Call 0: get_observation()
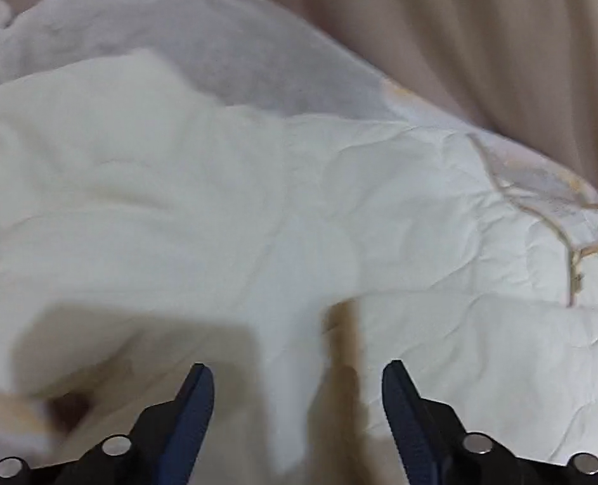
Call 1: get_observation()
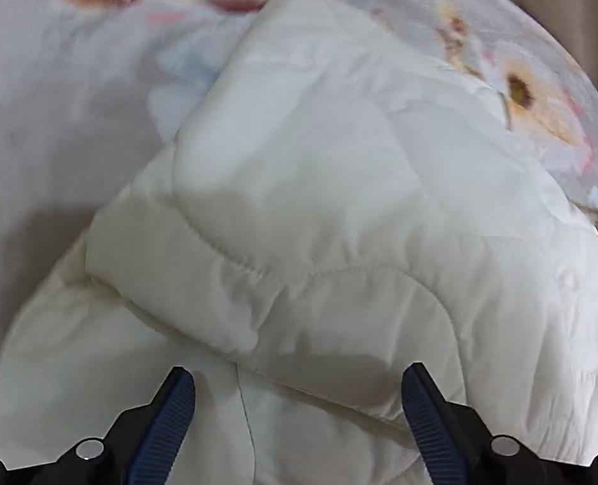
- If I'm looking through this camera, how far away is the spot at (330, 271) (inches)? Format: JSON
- {"estimate_in": 5.1}
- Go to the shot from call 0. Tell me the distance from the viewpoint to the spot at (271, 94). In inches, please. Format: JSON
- {"estimate_in": 11.0}
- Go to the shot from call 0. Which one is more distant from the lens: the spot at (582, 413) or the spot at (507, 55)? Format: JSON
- {"estimate": "spot at (507, 55)"}
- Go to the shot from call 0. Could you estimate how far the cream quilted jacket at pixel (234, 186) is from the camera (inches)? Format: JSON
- {"estimate_in": 8.1}
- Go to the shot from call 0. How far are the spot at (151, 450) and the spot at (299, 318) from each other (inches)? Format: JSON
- {"estimate_in": 4.4}
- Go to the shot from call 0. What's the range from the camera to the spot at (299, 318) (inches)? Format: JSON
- {"estimate_in": 7.1}
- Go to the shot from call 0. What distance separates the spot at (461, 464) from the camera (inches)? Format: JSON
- {"estimate_in": 2.7}
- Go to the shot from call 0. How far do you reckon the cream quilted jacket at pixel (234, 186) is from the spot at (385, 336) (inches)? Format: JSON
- {"estimate_in": 4.3}
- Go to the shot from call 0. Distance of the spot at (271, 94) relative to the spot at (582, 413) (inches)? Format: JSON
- {"estimate_in": 12.2}
